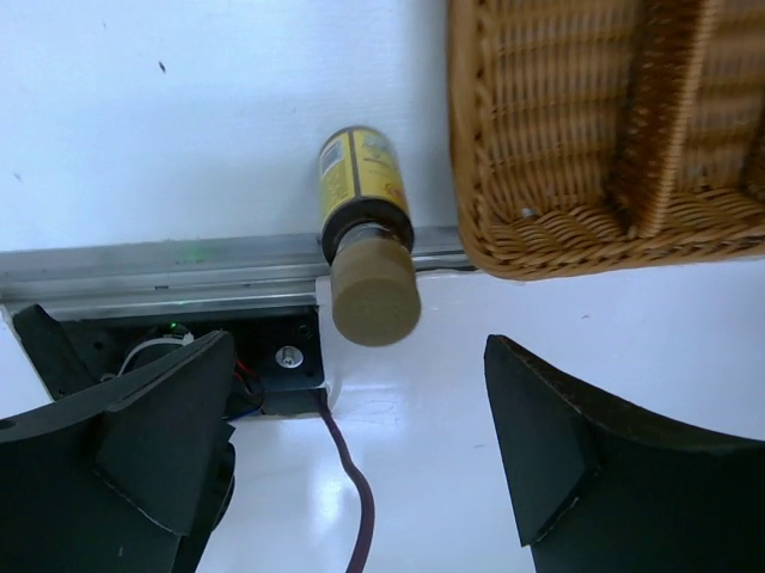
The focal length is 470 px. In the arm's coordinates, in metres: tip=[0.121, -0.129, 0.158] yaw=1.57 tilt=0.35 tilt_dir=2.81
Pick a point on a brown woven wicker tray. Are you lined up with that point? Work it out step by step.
Brown woven wicker tray: at (610, 140)
Spot straight below the gripper: (356, 339)
Error right in the image ≈ 0.157 m
Error up in the image ≈ 0.026 m
Image right, in the arm's axes = (cos(yaw), sin(yaw)) = (cos(1.57), sin(1.57)) = (0.001, 1.000)
Image up, in the arm's axes = (-sin(yaw), cos(yaw)) = (-1.000, 0.001)
Move = error right * image right + error up * image up = 0.157 * (0.001, 1.000) + 0.026 * (-1.000, 0.001) = (-0.026, 0.157) m
Goal = tip + move = (0.121, -0.129) + (-0.026, 0.157) = (0.095, 0.028) m
Length of the move = sqrt((-0.026)^2 + 0.157^2) = 0.159 m
Lined up (within 0.02 m)? 0.159 >= 0.02, so no
